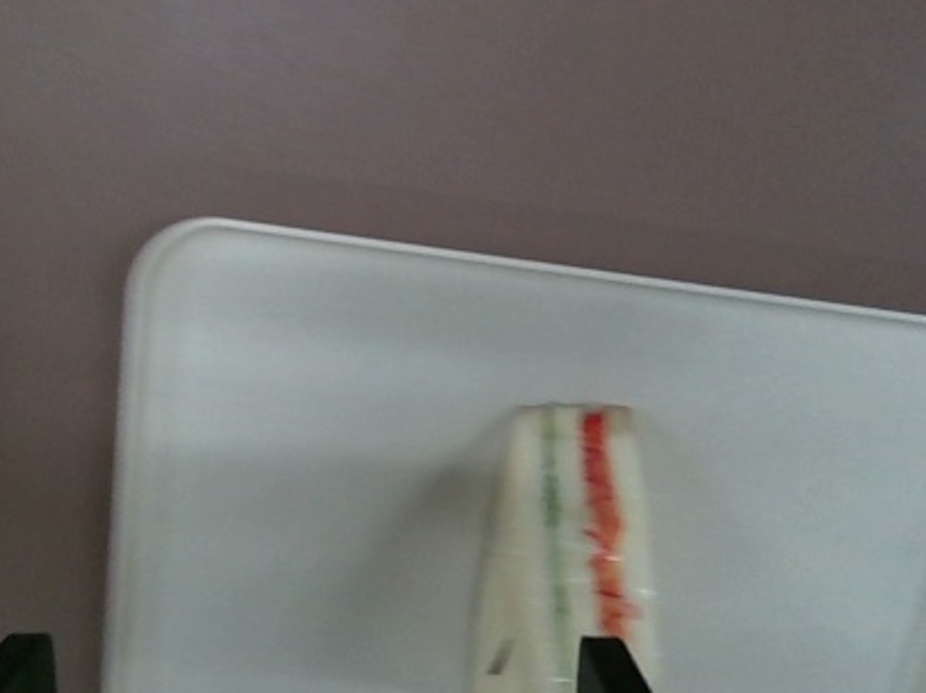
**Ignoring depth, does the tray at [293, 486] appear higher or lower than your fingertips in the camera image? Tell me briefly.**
In the camera image, the tray at [293, 486] appears higher than the fingertips.

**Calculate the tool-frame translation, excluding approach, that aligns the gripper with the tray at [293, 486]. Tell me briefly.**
Go 2.8 cm to the left and 3.6 cm down.

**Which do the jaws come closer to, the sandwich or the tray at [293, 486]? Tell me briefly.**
The sandwich is nearer.

